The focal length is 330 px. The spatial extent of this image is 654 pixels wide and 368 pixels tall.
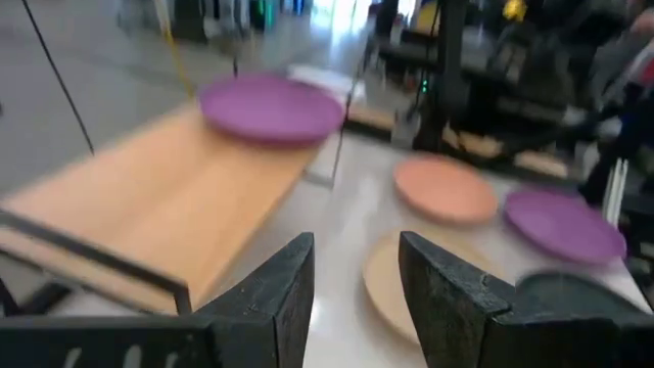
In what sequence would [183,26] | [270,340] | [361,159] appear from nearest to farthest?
[270,340] → [361,159] → [183,26]

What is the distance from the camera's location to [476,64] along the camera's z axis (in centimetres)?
68.9

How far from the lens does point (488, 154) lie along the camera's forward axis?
28.48 inches

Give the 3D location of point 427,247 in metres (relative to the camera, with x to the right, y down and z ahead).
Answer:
(0.025, 0.016, 0.086)

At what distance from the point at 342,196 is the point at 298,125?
196 mm

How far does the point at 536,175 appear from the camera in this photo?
71.1 cm

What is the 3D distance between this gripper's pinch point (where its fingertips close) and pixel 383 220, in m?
0.43

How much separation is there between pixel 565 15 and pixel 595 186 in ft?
1.39

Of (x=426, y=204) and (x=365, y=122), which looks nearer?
(x=426, y=204)

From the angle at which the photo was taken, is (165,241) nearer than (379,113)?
Yes

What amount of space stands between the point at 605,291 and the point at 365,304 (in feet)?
1.16

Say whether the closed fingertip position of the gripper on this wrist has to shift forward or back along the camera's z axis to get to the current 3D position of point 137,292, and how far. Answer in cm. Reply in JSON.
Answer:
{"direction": "forward", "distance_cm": 9.2}

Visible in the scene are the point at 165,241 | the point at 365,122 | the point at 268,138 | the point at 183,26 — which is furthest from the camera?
the point at 183,26

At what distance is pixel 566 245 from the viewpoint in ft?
1.76

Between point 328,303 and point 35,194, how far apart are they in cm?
30.4

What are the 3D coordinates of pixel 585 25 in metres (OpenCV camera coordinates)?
(0.307, -0.196, 0.394)

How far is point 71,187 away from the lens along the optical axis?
0.866ft

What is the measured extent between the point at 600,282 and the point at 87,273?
2.051 feet

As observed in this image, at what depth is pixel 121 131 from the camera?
6.213 ft

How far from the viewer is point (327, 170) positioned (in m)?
0.61

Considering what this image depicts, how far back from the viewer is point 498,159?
28.36 inches

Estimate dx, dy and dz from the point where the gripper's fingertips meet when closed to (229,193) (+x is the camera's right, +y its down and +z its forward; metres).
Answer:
(-0.100, -0.014, 0.187)

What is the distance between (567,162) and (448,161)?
1.023 feet

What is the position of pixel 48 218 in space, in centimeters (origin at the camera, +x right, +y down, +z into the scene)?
(-20.4, 2.2, 23.8)

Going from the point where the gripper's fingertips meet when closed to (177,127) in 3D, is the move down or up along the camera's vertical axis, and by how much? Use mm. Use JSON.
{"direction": "up", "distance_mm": 85}

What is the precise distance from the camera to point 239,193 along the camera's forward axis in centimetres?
29.9

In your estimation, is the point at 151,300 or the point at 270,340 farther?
the point at 151,300
